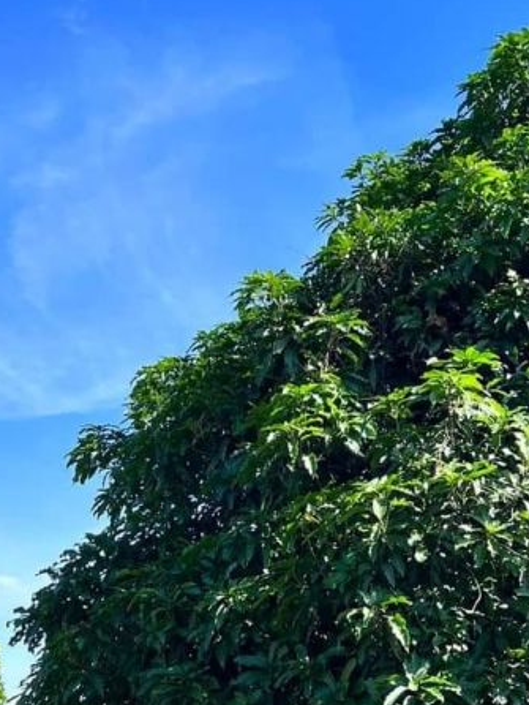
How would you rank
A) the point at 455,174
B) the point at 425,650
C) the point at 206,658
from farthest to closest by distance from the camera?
the point at 455,174 → the point at 206,658 → the point at 425,650

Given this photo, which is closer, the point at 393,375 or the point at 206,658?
the point at 206,658

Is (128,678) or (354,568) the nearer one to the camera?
(354,568)

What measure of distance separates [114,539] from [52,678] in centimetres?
126

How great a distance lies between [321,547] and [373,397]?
61.2 inches

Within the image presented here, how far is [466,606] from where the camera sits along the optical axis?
5440 millimetres

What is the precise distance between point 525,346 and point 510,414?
1330mm

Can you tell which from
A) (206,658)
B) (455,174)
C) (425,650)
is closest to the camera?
(425,650)

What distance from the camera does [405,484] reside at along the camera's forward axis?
5.41 meters

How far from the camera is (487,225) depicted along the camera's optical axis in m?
6.90

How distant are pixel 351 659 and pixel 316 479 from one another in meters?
1.31

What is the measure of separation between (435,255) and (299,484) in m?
1.97

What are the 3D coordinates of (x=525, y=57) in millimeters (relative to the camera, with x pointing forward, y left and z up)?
(8483, -1911, 2140)

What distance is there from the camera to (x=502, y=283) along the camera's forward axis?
698 cm

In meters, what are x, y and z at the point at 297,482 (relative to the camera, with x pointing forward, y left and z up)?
(6.25, -0.18, -0.72)

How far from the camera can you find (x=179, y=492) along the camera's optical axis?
7799 millimetres

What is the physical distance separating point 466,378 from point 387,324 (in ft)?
5.73

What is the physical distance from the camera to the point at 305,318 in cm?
731

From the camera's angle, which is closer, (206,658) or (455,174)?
(206,658)

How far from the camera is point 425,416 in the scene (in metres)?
6.25

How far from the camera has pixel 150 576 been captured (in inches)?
274

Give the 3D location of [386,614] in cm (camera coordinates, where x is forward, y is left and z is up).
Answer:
(510, -55, -119)

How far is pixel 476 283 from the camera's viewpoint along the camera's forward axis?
7218mm
